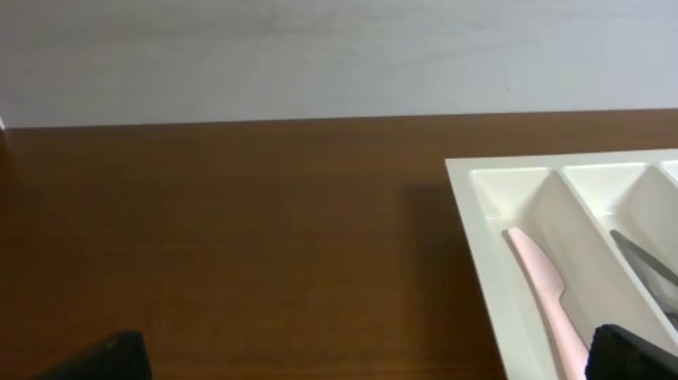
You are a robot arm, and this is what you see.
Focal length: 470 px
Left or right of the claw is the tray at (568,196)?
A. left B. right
B
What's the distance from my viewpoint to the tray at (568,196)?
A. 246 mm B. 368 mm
B
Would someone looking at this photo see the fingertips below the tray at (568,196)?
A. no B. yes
B
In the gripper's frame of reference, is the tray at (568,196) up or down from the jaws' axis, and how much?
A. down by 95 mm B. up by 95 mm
A
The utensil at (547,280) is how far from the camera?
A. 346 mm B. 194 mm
A
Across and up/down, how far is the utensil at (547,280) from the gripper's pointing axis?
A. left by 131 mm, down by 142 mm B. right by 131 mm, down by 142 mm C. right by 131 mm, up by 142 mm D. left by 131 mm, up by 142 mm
B
